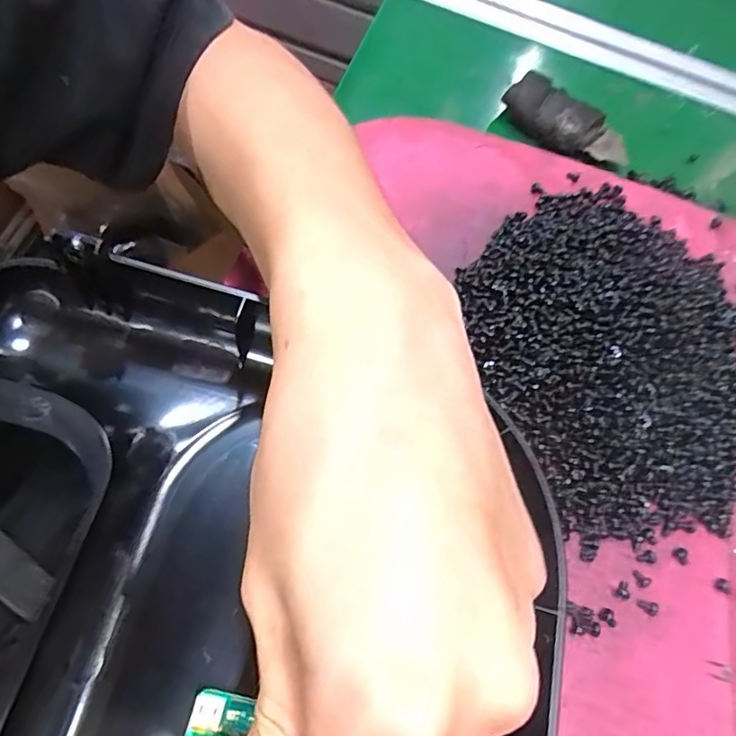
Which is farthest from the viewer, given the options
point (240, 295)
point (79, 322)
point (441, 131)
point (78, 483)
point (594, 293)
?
point (78, 483)

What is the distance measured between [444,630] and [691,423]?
16.9cm

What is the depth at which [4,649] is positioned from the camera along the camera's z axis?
0.309 m

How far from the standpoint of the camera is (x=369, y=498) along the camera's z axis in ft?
0.361

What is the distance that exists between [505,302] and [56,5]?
21.0 centimetres

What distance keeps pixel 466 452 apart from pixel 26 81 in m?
0.234

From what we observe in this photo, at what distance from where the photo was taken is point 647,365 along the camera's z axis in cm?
21.9

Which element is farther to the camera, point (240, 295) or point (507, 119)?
point (507, 119)

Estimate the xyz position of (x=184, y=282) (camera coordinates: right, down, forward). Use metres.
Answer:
(-0.060, -0.028, 0.182)

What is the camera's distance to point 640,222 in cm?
26.4

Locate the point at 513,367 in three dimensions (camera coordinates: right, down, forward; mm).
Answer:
(58, 0, 220)

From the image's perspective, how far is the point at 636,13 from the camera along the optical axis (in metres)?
0.466

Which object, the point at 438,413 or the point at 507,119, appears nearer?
the point at 438,413

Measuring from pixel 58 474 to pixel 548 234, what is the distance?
0.327 meters

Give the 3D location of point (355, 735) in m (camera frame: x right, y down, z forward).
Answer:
(-0.002, 0.062, 0.094)

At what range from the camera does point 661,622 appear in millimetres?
203

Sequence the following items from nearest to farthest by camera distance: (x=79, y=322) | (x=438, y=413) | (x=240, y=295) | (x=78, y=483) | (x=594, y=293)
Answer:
(x=438, y=413), (x=240, y=295), (x=79, y=322), (x=594, y=293), (x=78, y=483)

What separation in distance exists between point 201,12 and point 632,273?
8.72 inches

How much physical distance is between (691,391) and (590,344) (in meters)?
0.047

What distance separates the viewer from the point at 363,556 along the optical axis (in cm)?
10.5

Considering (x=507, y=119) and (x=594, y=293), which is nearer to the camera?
(x=594, y=293)

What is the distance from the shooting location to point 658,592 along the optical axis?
0.205 m

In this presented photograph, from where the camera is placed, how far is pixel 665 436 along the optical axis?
8.67 inches
